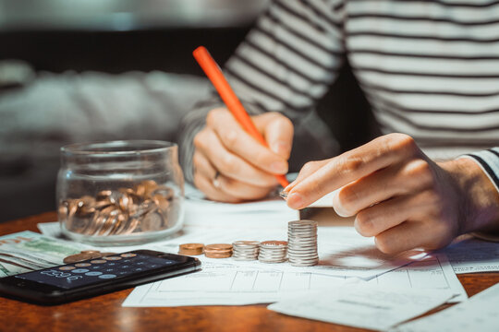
> check: width of the glass jar at <120, 192> < 2 inches?
nope
> How far does the orange pen extend at its longest?
6.0 inches
> How far away from the viewer does the printed form at <281, 283> sit?
24.0 inches
> Estimate depth: the glass jar at <120, 192>.
29.6 inches
